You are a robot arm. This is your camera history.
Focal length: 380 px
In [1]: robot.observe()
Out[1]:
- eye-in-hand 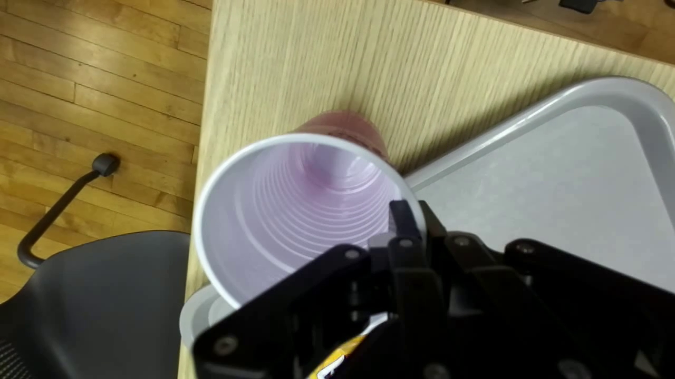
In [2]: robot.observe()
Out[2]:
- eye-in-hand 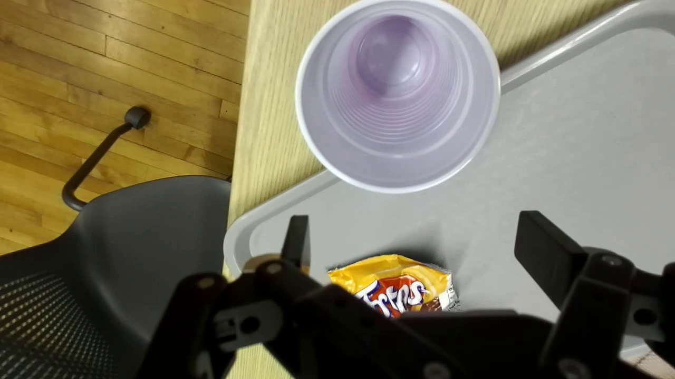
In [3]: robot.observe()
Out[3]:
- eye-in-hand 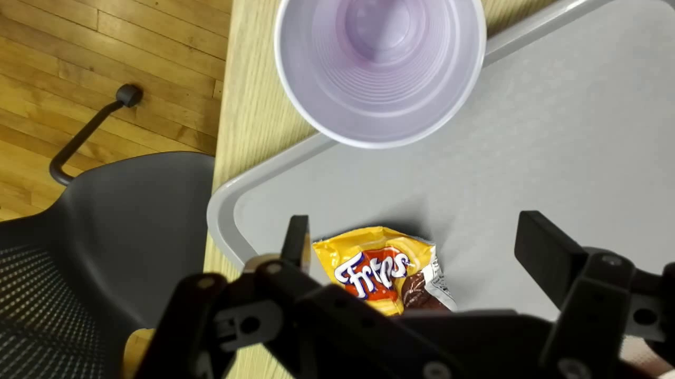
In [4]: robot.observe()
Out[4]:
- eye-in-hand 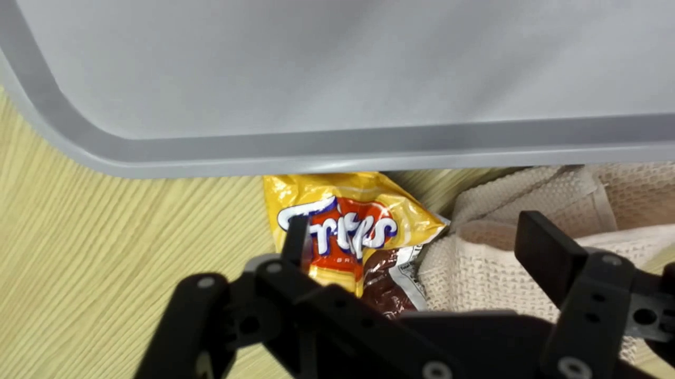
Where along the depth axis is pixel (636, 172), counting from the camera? Approximately 219 millimeters
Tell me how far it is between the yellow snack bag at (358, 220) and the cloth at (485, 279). Approximately 76 millimeters
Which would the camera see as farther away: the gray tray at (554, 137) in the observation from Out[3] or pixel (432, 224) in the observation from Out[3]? Pixel (432, 224) in the observation from Out[3]
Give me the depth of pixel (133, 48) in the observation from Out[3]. Approximately 1050 millimeters
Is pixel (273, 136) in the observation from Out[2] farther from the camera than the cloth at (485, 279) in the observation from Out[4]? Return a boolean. True
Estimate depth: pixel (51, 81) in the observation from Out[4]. Approximately 222 millimeters
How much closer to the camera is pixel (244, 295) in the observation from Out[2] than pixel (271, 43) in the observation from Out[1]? 150 millimeters
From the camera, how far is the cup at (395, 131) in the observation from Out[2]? Approximately 241 millimeters
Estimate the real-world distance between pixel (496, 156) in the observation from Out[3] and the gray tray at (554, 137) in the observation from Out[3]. Approximately 43 millimeters
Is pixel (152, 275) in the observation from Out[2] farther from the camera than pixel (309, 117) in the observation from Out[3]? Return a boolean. True
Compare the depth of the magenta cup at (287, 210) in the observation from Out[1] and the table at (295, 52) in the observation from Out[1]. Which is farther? The table
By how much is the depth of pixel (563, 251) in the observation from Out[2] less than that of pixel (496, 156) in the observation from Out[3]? 184 millimeters
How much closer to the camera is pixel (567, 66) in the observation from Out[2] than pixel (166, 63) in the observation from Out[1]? 719 millimeters
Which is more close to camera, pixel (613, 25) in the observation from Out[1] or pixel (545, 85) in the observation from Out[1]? Pixel (545, 85) in the observation from Out[1]
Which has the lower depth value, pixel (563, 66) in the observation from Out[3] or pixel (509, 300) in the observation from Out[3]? Pixel (563, 66) in the observation from Out[3]
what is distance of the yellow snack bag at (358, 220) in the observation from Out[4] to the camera Approximately 226 millimeters
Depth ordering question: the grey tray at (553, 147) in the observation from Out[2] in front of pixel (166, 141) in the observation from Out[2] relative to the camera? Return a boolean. True
